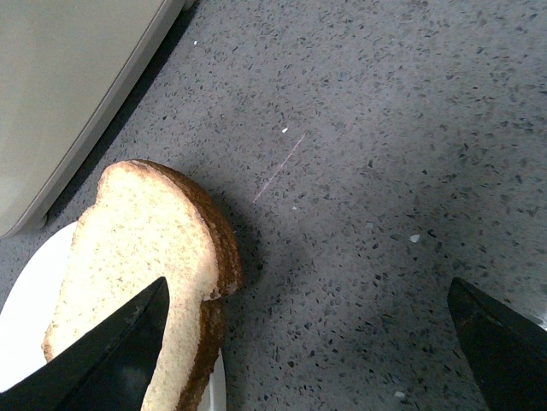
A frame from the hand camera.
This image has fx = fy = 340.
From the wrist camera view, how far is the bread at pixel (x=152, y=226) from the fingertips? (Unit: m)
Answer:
0.076 m
